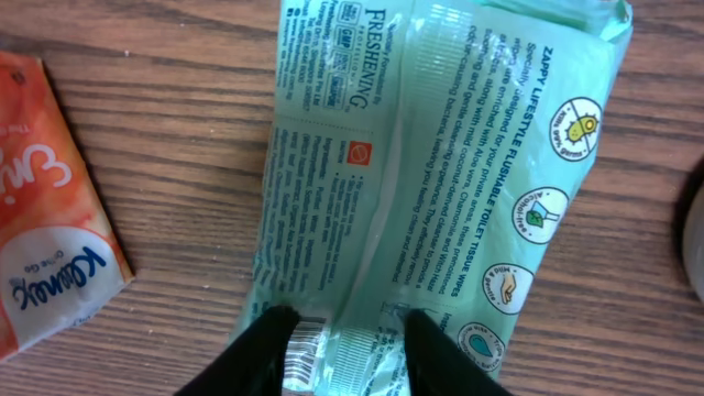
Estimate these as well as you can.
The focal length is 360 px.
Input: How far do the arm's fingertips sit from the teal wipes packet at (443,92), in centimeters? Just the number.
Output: 6.3
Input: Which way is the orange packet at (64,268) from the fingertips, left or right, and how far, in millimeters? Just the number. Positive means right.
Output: -79
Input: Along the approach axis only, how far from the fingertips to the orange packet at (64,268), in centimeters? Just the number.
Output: 0.8
